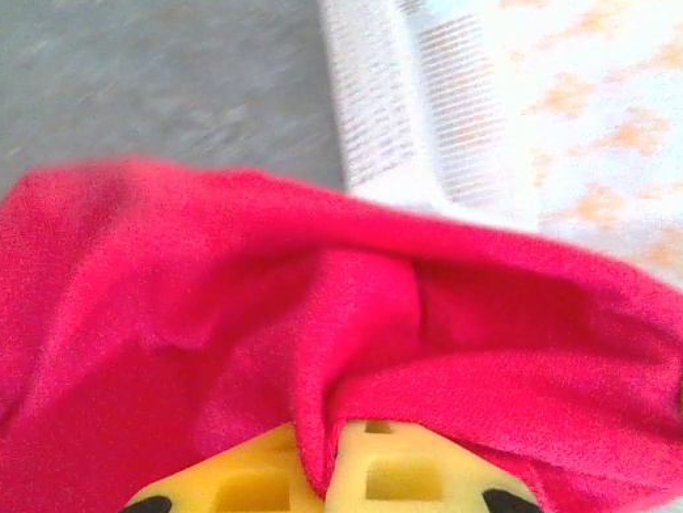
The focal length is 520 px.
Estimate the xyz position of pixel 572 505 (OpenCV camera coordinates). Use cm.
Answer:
(4.1, 4.5, 9.5)

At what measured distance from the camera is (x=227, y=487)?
7.0cm

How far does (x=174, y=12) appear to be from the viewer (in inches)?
14.68

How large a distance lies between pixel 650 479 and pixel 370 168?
39.4 centimetres

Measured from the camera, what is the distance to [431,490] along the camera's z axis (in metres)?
0.071

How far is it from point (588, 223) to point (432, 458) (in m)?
0.630

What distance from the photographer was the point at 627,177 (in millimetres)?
600

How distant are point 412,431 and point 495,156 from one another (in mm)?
578

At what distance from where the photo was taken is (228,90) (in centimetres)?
39.9

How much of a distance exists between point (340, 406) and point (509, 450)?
29 mm

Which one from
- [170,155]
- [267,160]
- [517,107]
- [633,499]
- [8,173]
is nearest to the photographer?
[633,499]

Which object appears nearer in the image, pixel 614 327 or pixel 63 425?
pixel 614 327

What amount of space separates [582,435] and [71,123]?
1.004 feet

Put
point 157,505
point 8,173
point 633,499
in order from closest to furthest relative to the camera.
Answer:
point 157,505 < point 633,499 < point 8,173

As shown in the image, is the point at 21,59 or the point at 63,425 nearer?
the point at 63,425

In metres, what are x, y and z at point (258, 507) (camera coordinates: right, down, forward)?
(-0.012, 0.035, 0.073)

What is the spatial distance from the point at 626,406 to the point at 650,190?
587 millimetres

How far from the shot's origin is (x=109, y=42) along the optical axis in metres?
0.323

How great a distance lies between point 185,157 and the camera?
13.91 inches

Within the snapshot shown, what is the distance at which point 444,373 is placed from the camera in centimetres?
9.1

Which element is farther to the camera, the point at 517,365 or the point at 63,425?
the point at 63,425

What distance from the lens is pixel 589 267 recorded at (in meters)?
0.094

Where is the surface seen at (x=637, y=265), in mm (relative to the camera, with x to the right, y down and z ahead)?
(341, 9, 603)
